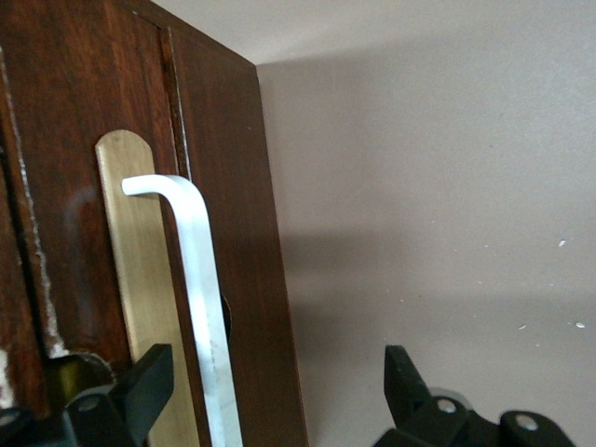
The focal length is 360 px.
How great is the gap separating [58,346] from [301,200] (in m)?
0.20

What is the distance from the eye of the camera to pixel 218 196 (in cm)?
21.8

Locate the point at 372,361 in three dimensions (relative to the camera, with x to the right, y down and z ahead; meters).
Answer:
(0.057, 0.107, 0.288)

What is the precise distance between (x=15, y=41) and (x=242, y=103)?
0.15m

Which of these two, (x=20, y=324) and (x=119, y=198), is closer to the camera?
(x=20, y=324)

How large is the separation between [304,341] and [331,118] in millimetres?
184

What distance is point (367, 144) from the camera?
0.27 metres

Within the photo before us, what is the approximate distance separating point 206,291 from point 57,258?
5.4 centimetres

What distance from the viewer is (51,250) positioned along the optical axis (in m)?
0.12

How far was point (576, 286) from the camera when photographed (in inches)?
9.01

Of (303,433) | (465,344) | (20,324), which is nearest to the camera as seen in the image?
(20,324)

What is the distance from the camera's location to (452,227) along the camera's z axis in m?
0.25

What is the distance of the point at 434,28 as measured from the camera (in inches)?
9.42

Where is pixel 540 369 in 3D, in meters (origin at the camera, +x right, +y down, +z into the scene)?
(0.163, 0.096, 0.243)

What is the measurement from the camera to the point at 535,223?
0.764ft

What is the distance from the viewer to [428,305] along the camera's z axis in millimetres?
265

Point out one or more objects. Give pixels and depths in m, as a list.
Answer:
- white bar handle [200,298]: 0.144 m

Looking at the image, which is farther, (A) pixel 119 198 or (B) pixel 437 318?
(B) pixel 437 318
